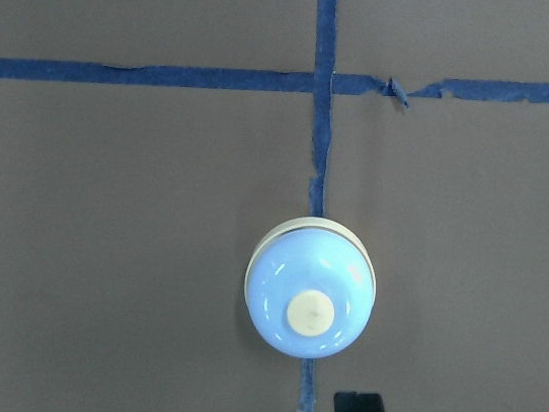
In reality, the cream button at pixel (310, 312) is 20 mm wide.
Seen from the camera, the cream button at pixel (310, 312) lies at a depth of 198 mm.
